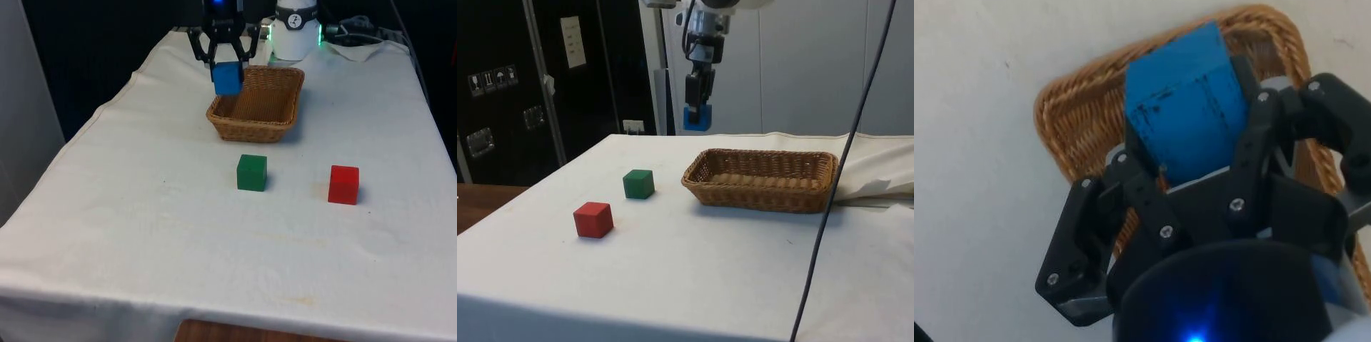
Give the depth of point (x=938, y=314) relative to the camera. -> 23.7 in
From this vantage point, how far off is point (x=1018, y=44)? -> 16.3 in
What depth does the camera see point (x=1063, y=166) at? -> 15.7 in
Depth check: is point (x=1057, y=8) in front of point (x=959, y=233) from the camera's point of view? -> yes
Is point (x=1065, y=176) nearer than 8 in to the camera or not? -> no
Tell me the distance between the camera and point (x=954, y=135). -> 18.4 in
Please estimate how far point (x=1065, y=176) lies from point (x=1063, y=166). -> 0.4 in
